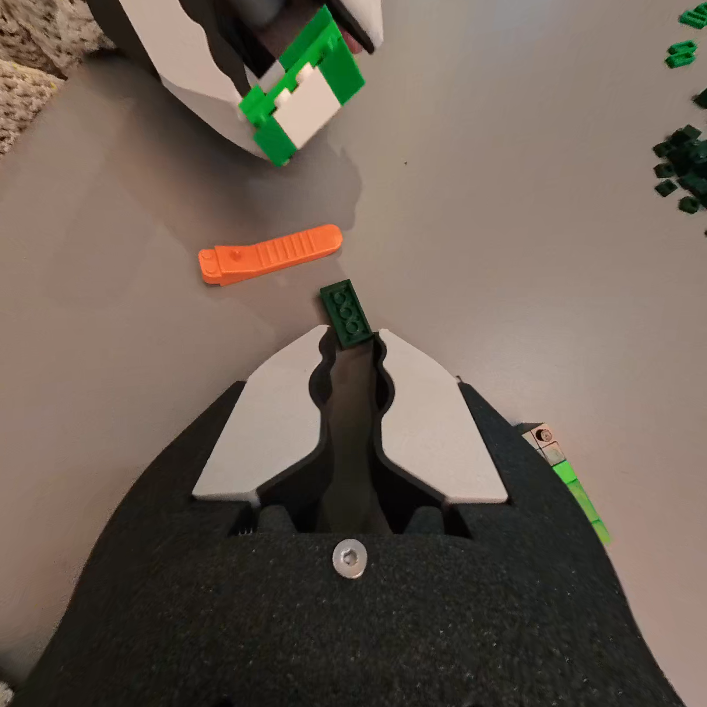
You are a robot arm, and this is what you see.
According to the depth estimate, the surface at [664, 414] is 14 centimetres from the camera.
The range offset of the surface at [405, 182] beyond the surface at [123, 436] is 4 centimetres.
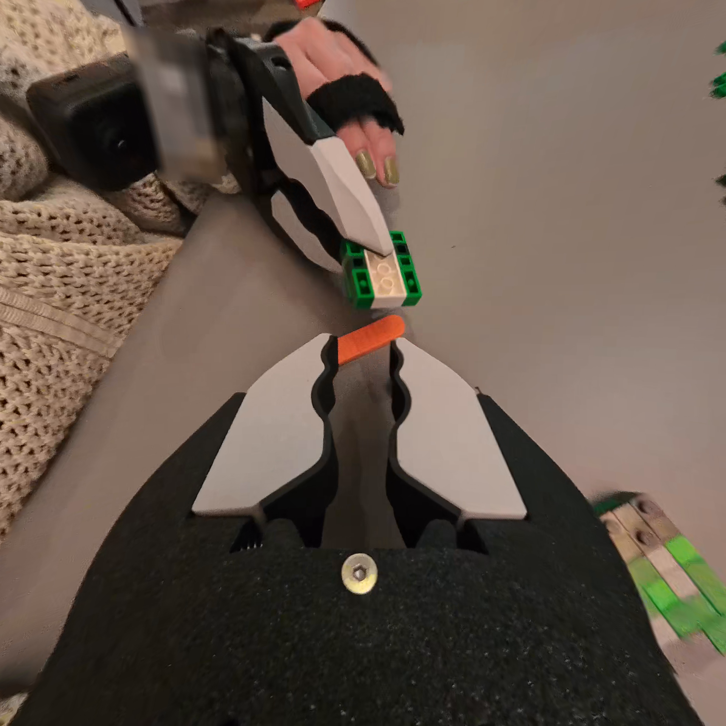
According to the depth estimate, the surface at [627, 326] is 16 centimetres from the camera.
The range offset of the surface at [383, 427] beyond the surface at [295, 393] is 7 centimetres.
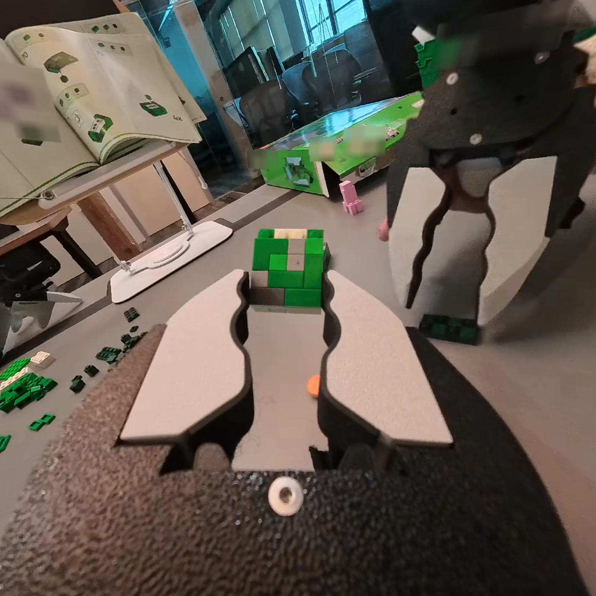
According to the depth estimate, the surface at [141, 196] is 338 centimetres from the camera.
